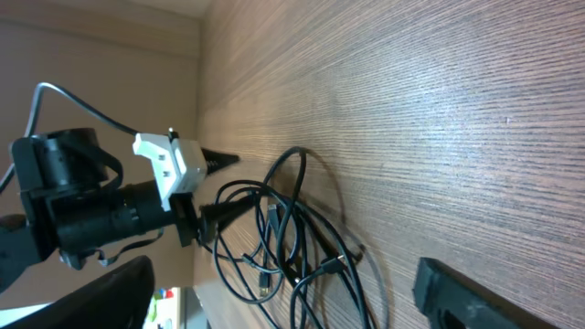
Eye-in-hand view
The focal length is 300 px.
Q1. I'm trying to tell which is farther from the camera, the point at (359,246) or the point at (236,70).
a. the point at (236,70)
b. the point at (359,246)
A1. a.

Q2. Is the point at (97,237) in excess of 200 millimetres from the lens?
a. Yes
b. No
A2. a.

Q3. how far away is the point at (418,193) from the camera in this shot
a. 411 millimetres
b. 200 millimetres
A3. b.

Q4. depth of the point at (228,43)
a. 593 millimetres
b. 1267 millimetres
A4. a.

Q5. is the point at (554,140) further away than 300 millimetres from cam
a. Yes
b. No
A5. b.

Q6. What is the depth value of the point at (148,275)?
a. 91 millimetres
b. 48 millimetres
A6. a.

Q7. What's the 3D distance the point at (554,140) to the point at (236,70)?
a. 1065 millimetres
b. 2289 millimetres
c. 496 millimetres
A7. c.

